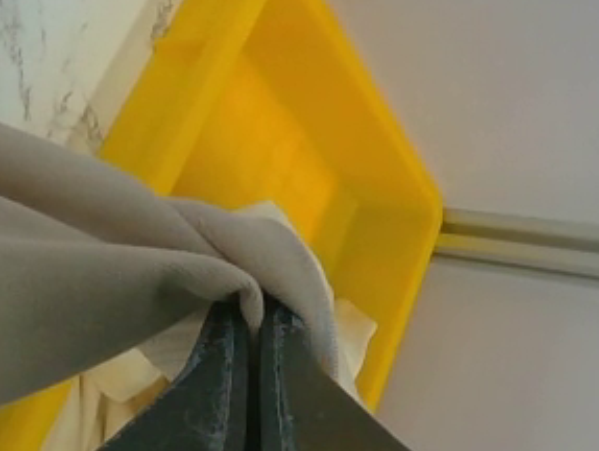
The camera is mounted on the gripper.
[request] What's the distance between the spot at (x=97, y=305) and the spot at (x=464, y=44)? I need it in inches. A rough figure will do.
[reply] 12
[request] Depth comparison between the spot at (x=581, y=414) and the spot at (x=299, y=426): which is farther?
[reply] spot at (x=581, y=414)
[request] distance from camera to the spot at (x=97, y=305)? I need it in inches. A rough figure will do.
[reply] 6
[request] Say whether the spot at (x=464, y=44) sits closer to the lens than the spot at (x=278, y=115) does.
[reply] yes
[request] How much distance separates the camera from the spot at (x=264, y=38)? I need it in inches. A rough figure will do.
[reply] 17
